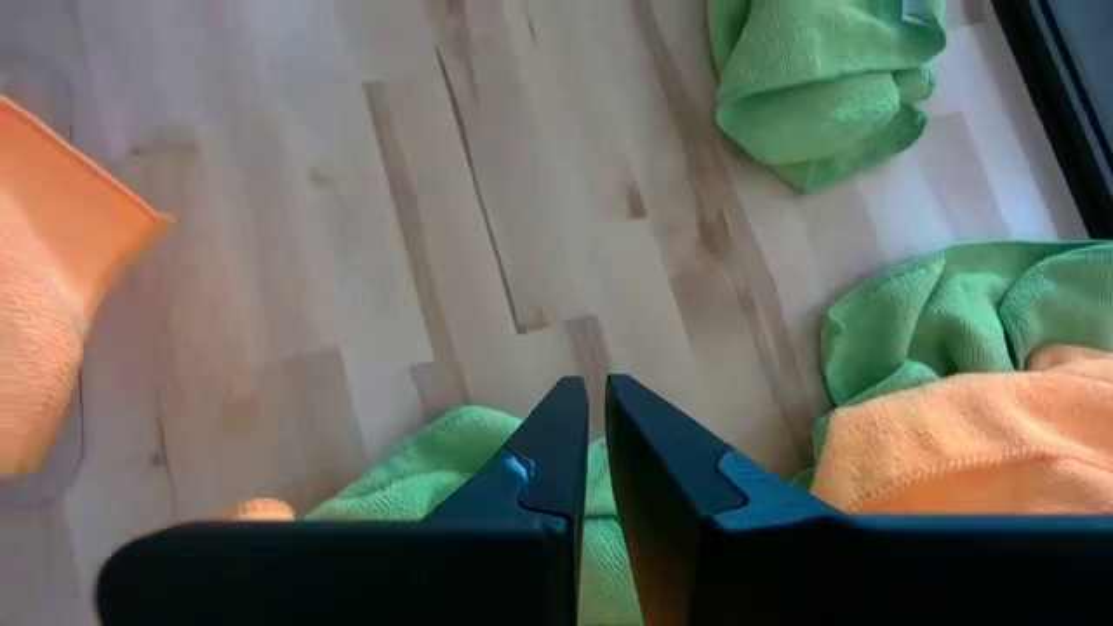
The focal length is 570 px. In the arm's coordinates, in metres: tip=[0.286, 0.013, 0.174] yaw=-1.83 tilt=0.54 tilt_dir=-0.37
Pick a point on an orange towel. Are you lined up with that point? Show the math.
Orange towel: pixel (79, 225)
Spot straight below the gripper: (550, 410)
Gap right in the image ≈ -0.198 m
Gap up in the image ≈ 0.074 m
Image right, in the arm's axes = (cos(yaw), sin(yaw)) = (cos(-1.83), sin(-1.83)) = (-0.256, -0.967)
Image up, in the arm's axes = (-sin(yaw), cos(yaw)) = (0.967, -0.256)
Move = gap right × image right + gap up × image up = -0.198 × (-0.256, -0.967) + 0.074 × (0.967, -0.256) = (0.122, 0.173) m
Goal = tip + move = (0.286, 0.013) + (0.122, 0.173) = (0.408, 0.186) m
Length of the move = √(0.122² + 0.173²) = 0.212 m
Lined up (within 0.02 m)? 0.212 ≥ 0.02, so no
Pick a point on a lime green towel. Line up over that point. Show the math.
Lime green towel: pixel (957, 313)
Spot straight below the gripper: (550, 410)
Gap right in the image ≈ 0.222 m
Gap up in the image ≈ 0.051 m
Image right, in the arm's axes = (cos(yaw), sin(yaw)) = (cos(-1.83), sin(-1.83)) = (-0.256, -0.967)
Image up, in the arm's axes = (-sin(yaw), cos(yaw)) = (0.967, -0.256)
Move = gap right × image right + gap up × image up = 0.222 × (-0.256, -0.967) + 0.051 × (0.967, -0.256) = (-0.008, -0.228) m
Goal = tip + move = (0.286, 0.013) + (-0.008, -0.228) = (0.278, -0.215) m
Length of the move = √((-0.008)² + (-0.228)²) = 0.228 m
Lined up already (within 0.02 m)? 0.228 ≥ 0.02, so no
